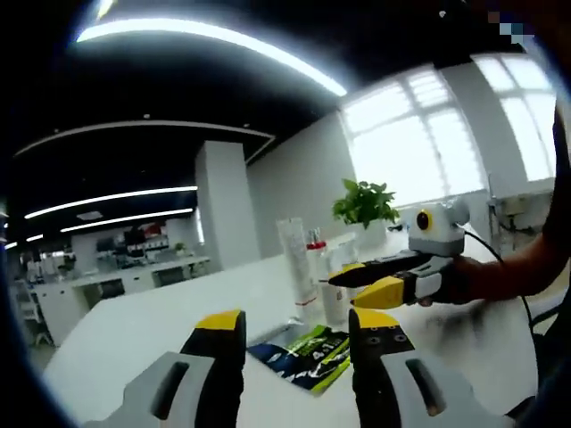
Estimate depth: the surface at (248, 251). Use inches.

112.0 inches.

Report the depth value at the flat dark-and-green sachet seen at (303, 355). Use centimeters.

20.7 centimeters.

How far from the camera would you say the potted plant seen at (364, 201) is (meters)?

0.933 meters.

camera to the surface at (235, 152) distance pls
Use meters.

2.919 meters.

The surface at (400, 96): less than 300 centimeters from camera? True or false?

True.

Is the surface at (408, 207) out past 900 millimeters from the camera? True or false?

True.

